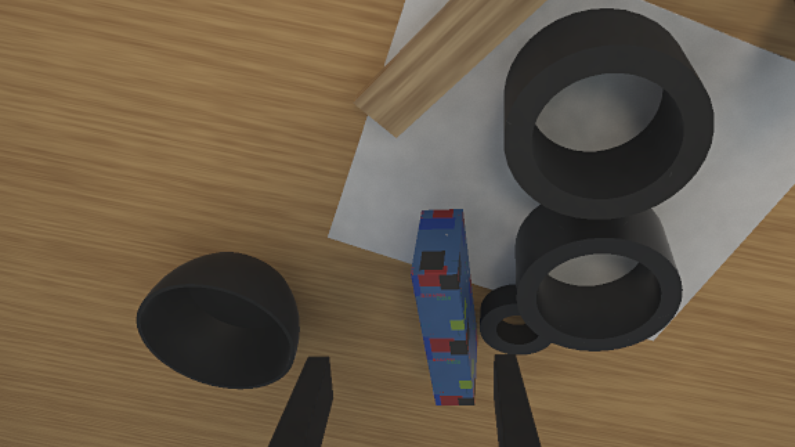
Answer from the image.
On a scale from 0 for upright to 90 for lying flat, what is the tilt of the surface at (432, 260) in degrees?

0

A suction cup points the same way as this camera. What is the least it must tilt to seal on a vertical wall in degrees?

49

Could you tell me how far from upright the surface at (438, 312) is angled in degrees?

90

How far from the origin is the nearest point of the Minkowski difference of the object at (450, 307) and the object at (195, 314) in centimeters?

9.7

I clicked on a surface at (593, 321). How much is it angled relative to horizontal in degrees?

90

